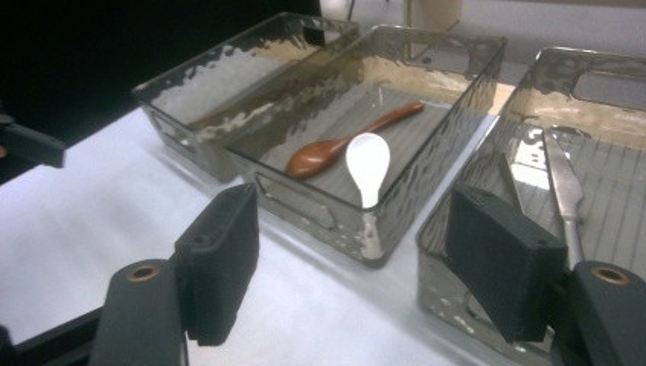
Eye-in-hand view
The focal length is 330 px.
Depth-wise, how much farther is the surface at (271, 252) than the surface at (343, 226)? 0.052 m
Please give distance of the surface at (369, 308) from the surface at (346, 22). 0.364 m
Report the depth value at the surface at (369, 308). 0.244 m
Give me the depth of the surface at (346, 22). 0.440 m
